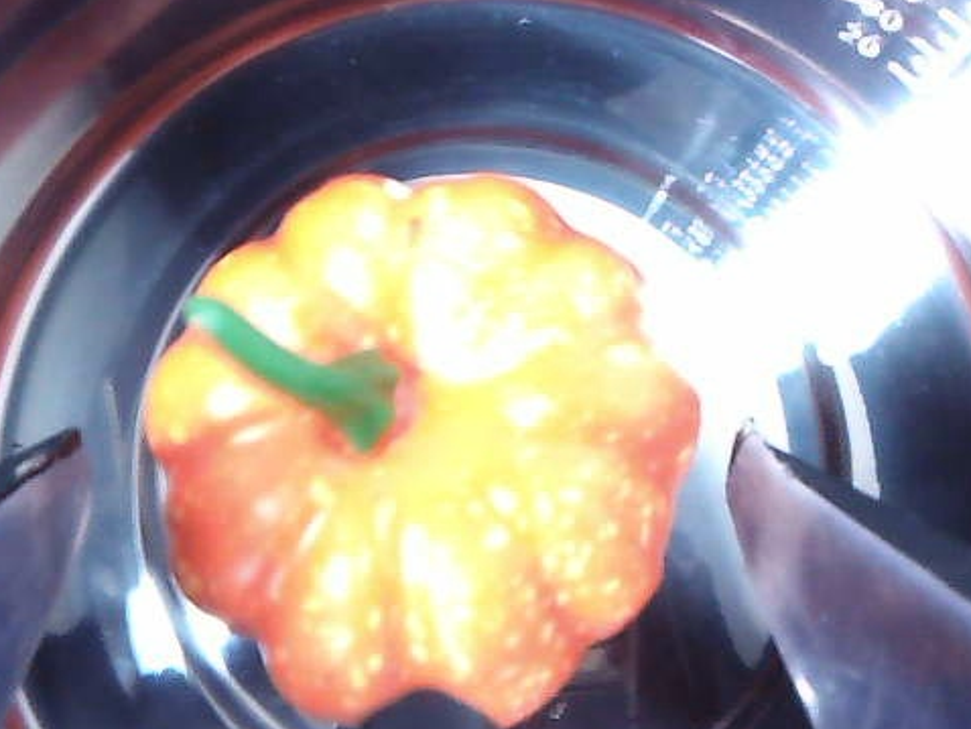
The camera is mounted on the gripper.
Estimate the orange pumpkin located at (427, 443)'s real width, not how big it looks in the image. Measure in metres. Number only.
0.068
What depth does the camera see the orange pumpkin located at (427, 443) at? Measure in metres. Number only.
0.113
